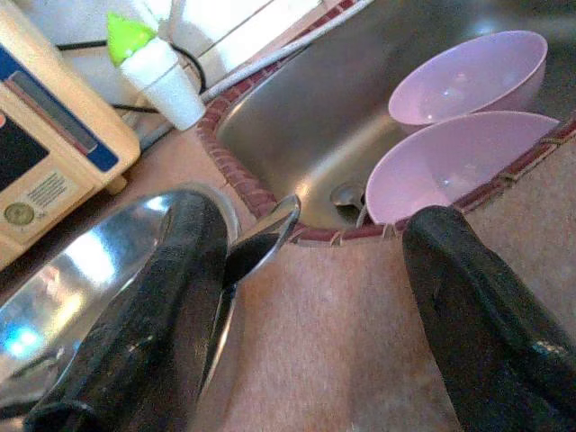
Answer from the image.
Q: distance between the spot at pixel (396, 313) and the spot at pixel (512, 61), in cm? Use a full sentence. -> Measured in 3D, the distance from the spot at pixel (396, 313) to the spot at pixel (512, 61) is 35 centimeters.
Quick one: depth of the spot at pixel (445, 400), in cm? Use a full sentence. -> From the lens, the spot at pixel (445, 400) is about 8 centimeters away.
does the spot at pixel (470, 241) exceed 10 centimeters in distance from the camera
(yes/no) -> no
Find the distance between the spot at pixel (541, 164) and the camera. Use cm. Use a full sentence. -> The estimated depth of the spot at pixel (541, 164) from the camera is 12 centimeters.
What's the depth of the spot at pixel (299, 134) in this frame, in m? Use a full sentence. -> Along the camera's viewing axis, the spot at pixel (299, 134) is 0.42 meters out.
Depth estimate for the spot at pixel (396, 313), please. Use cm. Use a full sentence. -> The estimated depth of the spot at pixel (396, 313) from the camera is 11 centimeters.
